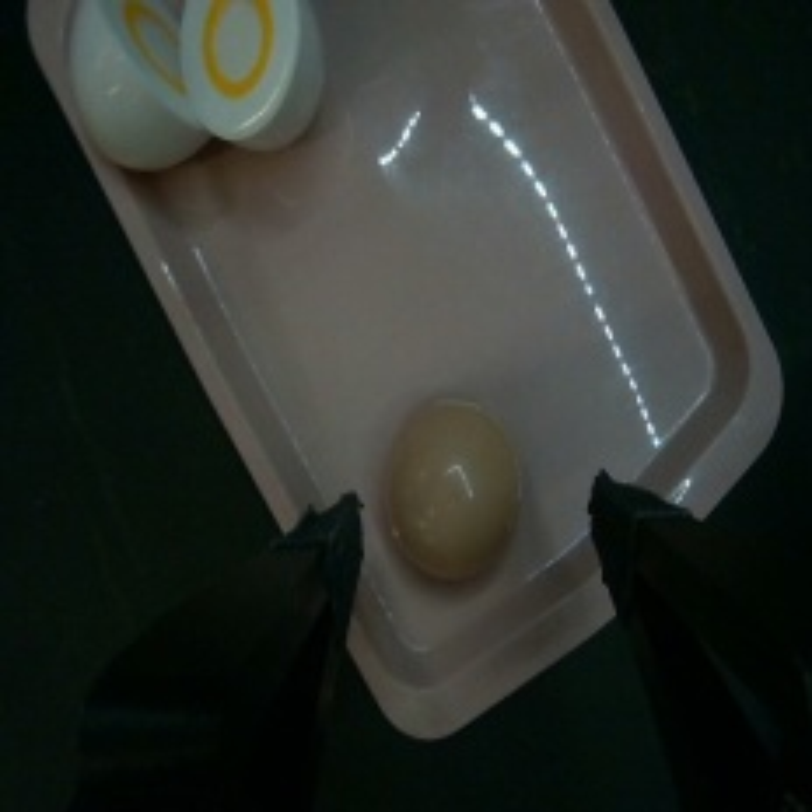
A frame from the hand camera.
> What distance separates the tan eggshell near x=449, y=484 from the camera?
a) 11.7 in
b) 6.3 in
b)
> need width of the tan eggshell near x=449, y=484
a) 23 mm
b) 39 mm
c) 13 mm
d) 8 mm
b)
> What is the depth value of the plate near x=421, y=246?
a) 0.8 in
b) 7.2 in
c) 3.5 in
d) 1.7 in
b)
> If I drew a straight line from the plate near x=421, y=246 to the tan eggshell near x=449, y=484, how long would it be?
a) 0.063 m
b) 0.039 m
a)
